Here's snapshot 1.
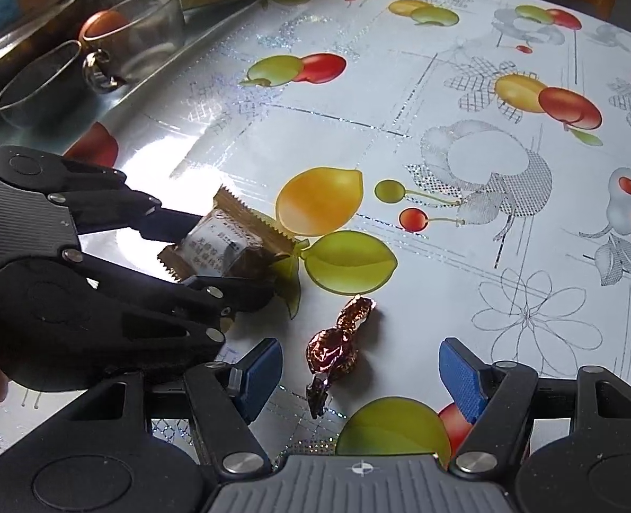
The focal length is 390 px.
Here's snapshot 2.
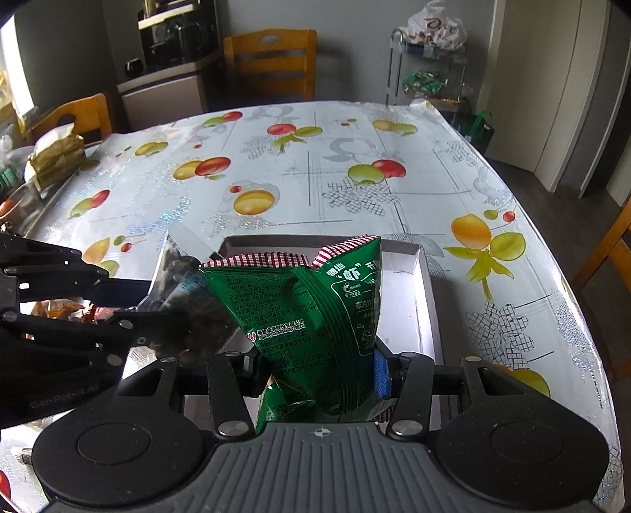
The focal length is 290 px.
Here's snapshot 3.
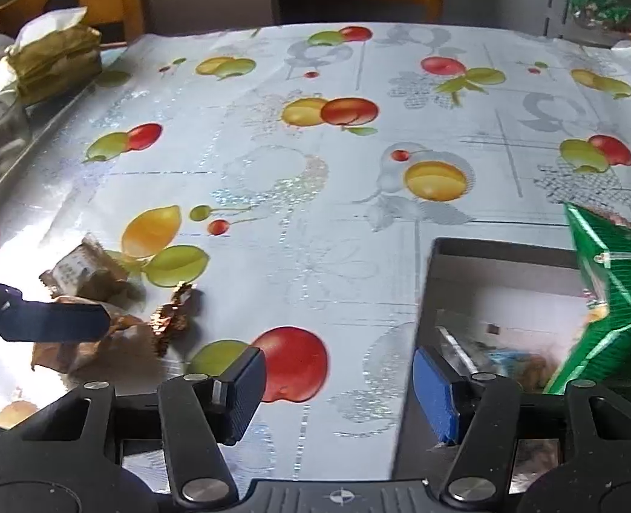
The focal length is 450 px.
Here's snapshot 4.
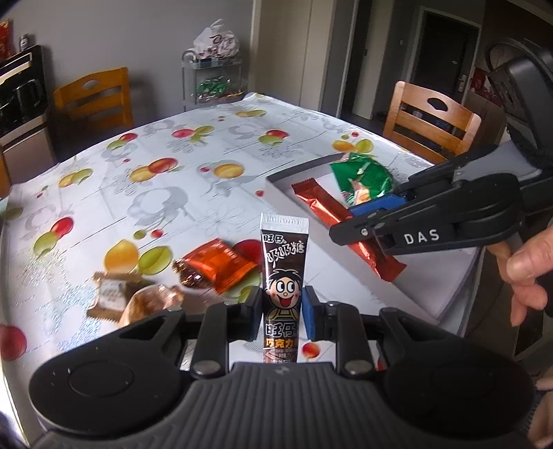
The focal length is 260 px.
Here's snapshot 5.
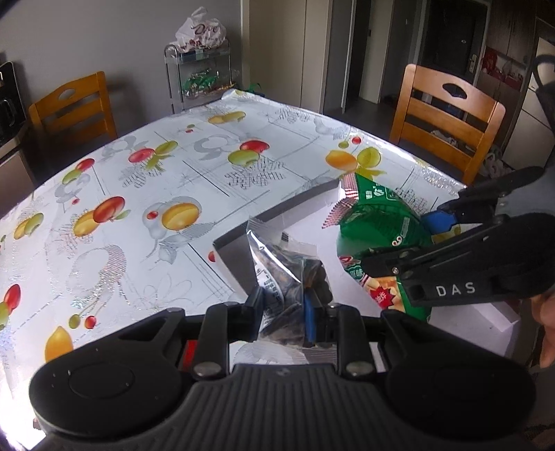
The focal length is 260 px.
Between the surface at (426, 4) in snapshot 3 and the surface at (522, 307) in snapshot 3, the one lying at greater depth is the surface at (426, 4) in snapshot 3.
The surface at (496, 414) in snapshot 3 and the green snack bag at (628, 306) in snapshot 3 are 6.3 inches apart.
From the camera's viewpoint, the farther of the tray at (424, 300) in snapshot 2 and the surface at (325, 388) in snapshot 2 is the tray at (424, 300) in snapshot 2.
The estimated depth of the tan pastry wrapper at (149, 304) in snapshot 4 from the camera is 8.1 inches.
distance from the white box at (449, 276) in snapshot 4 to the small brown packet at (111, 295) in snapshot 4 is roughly 16.4 inches
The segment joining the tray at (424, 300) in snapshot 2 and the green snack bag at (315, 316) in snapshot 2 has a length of 6.2 inches.
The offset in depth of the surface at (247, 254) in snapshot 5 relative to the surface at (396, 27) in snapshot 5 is -75.3 inches.
